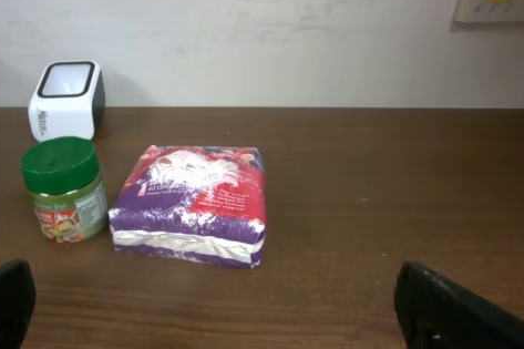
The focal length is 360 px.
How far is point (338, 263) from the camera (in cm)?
31.8
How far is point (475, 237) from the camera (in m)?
0.34
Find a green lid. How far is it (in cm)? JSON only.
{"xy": [60, 162], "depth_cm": 31.2}
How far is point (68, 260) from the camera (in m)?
0.33
